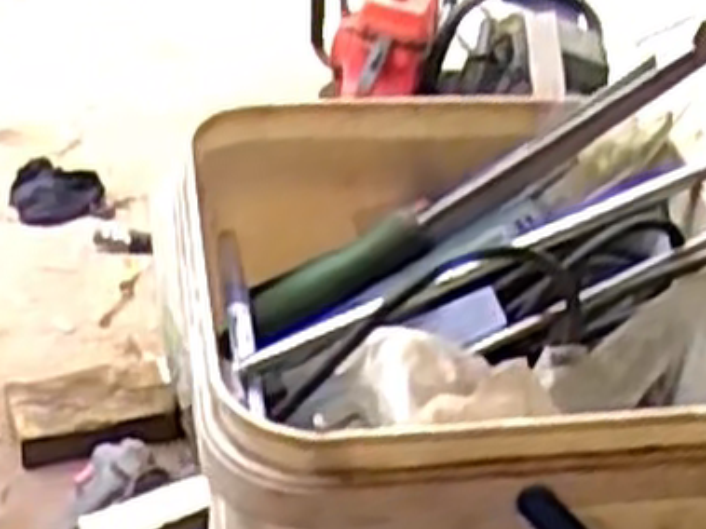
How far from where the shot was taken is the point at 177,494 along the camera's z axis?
5.324ft

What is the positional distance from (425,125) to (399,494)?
0.620 ft

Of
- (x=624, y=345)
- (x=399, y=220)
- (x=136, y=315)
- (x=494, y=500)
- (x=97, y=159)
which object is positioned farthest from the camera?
(x=97, y=159)

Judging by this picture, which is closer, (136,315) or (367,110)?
(367,110)

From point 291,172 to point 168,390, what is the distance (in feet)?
4.225

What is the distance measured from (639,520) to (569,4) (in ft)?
4.844

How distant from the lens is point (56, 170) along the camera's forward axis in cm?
277.7

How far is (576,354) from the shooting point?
1.666 ft

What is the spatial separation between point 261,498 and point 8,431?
143.2 centimetres

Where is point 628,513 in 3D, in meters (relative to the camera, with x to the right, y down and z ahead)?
(0.093, 0.084, 0.468)

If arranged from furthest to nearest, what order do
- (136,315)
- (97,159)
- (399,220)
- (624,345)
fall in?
(97,159) > (136,315) > (399,220) > (624,345)

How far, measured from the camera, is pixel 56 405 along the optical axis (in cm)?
182.3

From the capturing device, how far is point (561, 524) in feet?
1.529

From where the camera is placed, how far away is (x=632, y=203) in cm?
53.0

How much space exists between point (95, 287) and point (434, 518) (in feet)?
6.842

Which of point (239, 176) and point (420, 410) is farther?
point (239, 176)

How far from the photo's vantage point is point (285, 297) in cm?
58.6

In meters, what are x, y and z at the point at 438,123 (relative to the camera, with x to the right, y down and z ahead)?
(0.035, -0.058, 0.579)

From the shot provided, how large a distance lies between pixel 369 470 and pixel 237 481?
0.138ft

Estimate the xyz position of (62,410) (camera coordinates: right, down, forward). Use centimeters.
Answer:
(-37.9, 19.1, 181.8)

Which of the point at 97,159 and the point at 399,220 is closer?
the point at 399,220

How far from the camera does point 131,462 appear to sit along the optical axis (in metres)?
1.780

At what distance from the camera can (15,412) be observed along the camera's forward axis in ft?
5.970
